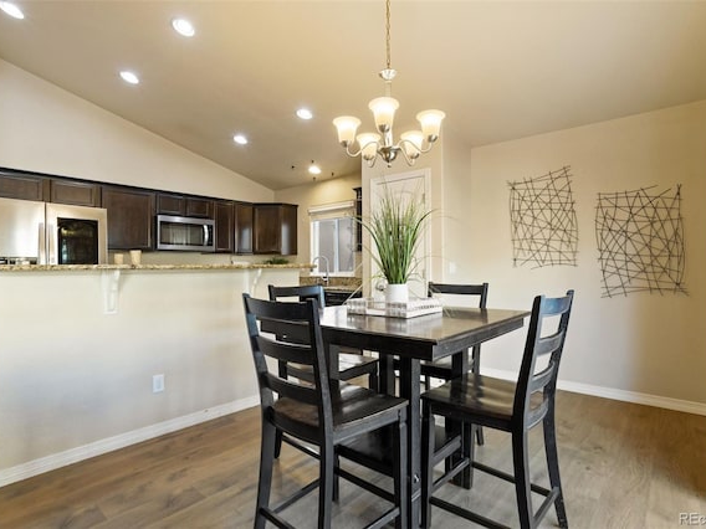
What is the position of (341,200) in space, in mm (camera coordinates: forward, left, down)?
(5584, 164, -925)

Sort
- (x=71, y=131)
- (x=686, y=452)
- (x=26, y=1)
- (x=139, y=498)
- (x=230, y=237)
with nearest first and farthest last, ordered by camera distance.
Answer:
(x=139, y=498), (x=686, y=452), (x=26, y=1), (x=71, y=131), (x=230, y=237)

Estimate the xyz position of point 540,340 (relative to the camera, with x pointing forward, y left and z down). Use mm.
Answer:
(1422, -698, 285)

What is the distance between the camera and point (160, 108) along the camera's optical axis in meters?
4.48

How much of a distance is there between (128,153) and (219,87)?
199 cm

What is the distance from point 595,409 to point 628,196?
6.00 ft

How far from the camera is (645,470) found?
217cm

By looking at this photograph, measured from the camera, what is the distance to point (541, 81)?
2.94 meters

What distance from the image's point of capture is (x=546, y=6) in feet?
7.53

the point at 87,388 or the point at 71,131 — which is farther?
the point at 71,131

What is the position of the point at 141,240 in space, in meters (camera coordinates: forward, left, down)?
(4.88, 2.64, -0.30)

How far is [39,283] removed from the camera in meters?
2.26

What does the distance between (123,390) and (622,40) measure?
3975mm

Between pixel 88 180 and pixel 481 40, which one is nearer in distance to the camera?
pixel 481 40

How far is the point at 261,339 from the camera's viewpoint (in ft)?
5.03

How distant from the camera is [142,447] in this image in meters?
2.54

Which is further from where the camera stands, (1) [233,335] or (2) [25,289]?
(1) [233,335]

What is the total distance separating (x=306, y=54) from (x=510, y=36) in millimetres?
1500

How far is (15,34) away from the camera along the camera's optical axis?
3.58 m

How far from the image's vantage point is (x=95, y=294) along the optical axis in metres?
2.47

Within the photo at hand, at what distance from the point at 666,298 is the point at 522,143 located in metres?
1.89

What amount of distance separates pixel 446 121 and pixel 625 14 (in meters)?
1.56

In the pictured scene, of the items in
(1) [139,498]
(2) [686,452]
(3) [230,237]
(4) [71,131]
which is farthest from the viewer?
(3) [230,237]
